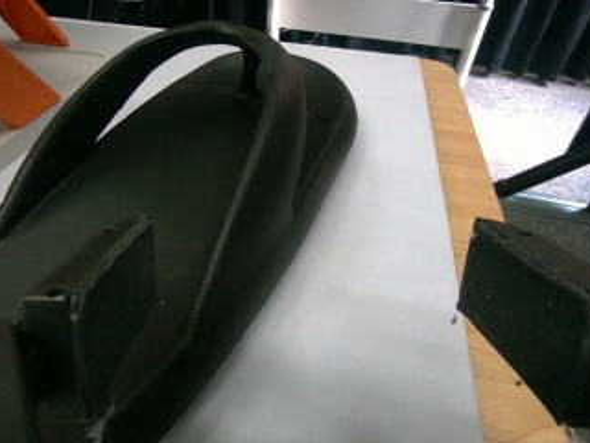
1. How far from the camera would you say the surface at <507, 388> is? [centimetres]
Somewhere near 14.6 cm.
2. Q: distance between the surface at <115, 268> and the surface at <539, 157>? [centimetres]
Looks like 159.9 cm.
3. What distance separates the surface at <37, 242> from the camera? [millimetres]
It's 132 mm away.
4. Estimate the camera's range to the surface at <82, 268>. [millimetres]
I'd say 66 mm.
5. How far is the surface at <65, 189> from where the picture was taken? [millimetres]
I'd say 152 mm.
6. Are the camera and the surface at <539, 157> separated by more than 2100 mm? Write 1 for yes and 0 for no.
0
